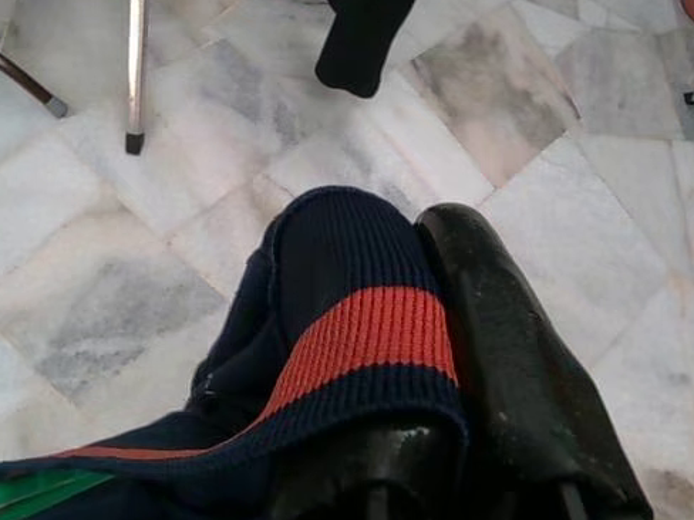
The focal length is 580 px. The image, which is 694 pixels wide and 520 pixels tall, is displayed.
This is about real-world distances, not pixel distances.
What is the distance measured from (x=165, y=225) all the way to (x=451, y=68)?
638 millimetres

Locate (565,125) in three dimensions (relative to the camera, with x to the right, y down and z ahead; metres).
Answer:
(0.428, -0.263, 1.123)

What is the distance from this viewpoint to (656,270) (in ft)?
3.31

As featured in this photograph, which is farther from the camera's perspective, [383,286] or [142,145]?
[142,145]

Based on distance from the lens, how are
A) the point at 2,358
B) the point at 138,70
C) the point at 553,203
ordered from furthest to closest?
the point at 553,203, the point at 138,70, the point at 2,358

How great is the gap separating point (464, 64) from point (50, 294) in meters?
0.86

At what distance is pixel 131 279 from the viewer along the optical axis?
2.666ft

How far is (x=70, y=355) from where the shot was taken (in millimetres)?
748

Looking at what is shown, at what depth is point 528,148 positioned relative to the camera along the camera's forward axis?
107.7cm

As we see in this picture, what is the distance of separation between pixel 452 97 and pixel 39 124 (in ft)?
2.36

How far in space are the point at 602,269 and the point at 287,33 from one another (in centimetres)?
71.4

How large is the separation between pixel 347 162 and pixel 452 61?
1.151 feet

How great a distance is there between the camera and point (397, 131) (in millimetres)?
1031

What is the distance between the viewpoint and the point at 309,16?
1119mm

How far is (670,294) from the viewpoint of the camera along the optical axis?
0.99 metres

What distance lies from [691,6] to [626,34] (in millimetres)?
218

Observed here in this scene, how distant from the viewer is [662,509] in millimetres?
824

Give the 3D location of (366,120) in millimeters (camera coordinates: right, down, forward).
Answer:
(36, -250, 1028)

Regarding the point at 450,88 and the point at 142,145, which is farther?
the point at 450,88

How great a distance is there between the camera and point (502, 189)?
1.02 meters

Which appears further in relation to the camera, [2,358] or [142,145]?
[142,145]

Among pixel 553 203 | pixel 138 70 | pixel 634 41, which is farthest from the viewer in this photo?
pixel 634 41

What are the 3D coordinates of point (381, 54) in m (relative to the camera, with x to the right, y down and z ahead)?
(0.053, -0.304, 0.854)
